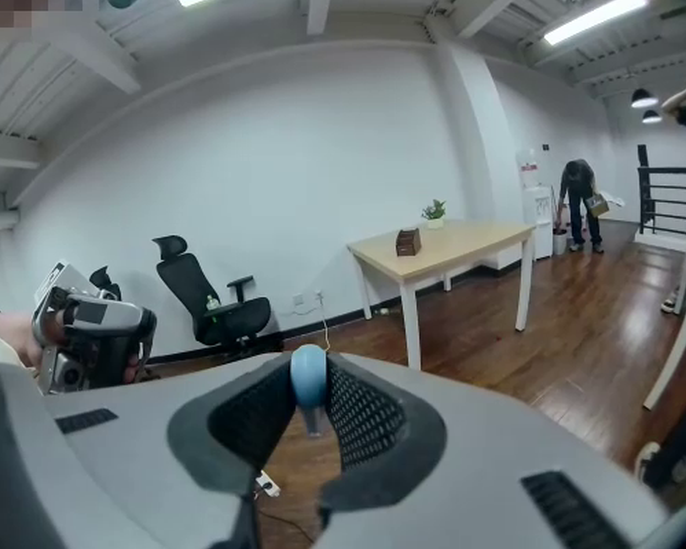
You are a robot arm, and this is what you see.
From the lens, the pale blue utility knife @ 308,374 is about 0.102 m away.
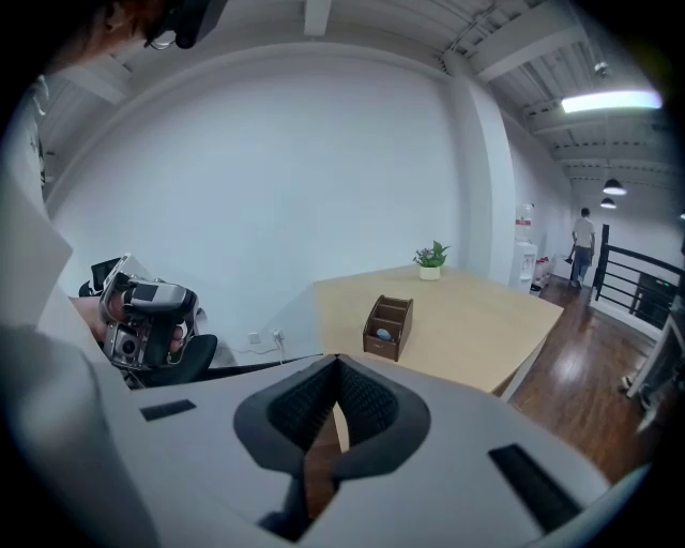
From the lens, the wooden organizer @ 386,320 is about 0.454 m away.
